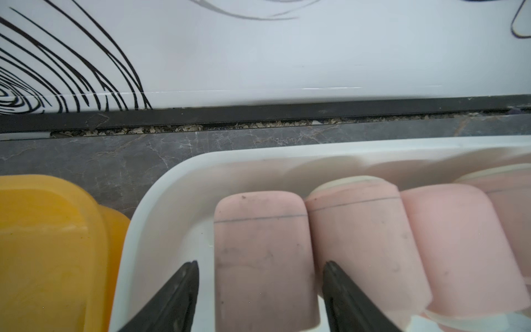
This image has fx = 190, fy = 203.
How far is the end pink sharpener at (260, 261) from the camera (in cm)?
9.8
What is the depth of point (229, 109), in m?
0.235
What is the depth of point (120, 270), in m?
0.096
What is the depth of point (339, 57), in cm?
19.1
